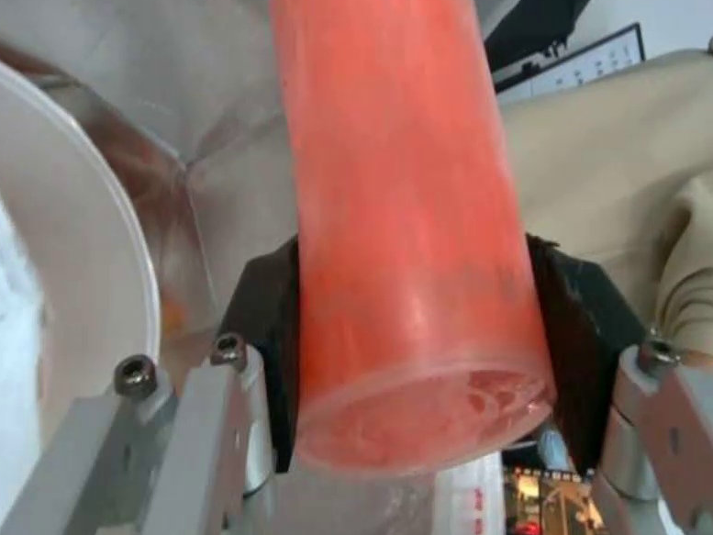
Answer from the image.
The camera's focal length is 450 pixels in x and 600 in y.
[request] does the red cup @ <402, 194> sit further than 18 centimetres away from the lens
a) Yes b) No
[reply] b
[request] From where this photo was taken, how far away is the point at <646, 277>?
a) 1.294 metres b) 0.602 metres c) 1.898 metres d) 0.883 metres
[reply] b
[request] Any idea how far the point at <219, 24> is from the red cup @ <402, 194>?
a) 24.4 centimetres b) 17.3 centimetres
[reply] a
